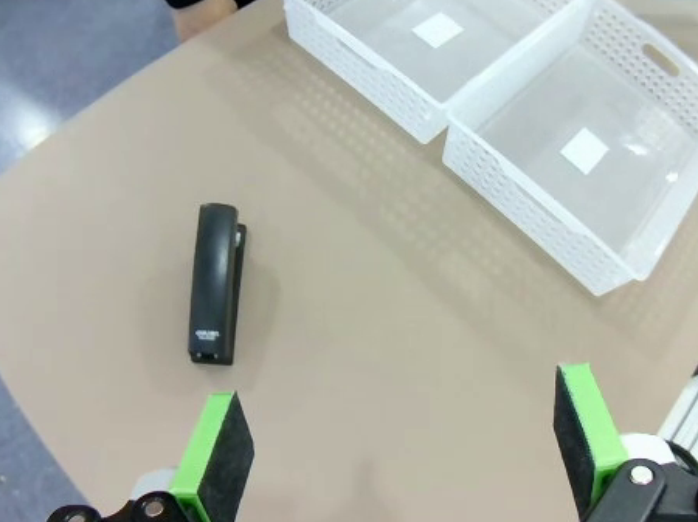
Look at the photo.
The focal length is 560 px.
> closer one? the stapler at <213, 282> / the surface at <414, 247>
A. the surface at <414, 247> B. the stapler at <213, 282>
B
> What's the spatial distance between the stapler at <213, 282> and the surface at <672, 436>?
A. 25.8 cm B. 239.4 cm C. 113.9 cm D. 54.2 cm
D
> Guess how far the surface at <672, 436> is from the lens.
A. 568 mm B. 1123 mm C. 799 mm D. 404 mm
A
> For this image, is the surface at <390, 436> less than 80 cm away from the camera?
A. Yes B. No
A
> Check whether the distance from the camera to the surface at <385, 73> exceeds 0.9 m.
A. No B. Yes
A
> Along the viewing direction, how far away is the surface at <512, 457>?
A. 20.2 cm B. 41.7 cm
B
